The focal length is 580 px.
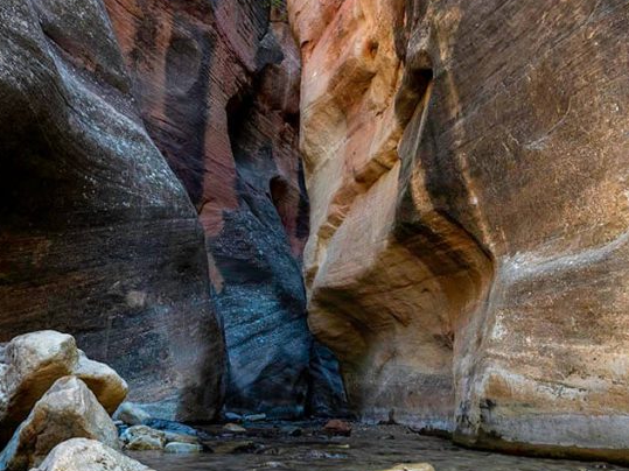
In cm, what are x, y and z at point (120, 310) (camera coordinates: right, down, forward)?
(-283, 111, 818)

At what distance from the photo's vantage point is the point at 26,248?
742 centimetres

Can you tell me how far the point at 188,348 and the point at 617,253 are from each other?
636 cm

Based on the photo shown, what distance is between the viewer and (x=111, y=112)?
8.92 metres

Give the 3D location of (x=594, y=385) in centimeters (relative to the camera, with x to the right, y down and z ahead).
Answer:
(201, 110, 429)

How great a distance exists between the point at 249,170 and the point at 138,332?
422 inches

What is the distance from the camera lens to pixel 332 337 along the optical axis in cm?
1104

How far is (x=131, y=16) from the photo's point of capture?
14.1 meters

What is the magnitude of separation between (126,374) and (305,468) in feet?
15.6

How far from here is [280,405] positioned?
1364 cm

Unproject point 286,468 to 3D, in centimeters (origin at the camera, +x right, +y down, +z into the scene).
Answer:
(-20, 162, 392)

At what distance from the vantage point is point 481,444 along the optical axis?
503 cm

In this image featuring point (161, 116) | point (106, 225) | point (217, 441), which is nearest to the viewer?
point (217, 441)

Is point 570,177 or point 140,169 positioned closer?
point 570,177

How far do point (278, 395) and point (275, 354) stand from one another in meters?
0.98

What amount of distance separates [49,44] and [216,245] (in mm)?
7014

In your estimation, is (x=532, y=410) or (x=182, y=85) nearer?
(x=532, y=410)

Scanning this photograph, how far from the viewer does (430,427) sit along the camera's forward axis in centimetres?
783

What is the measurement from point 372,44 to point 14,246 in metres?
6.27

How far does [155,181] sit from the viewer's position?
903 cm

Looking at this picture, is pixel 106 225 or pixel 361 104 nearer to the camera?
pixel 106 225

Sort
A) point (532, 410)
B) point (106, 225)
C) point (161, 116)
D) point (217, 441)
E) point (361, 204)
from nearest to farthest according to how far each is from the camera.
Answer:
1. point (532, 410)
2. point (217, 441)
3. point (106, 225)
4. point (361, 204)
5. point (161, 116)

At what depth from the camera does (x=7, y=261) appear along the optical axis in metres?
7.27
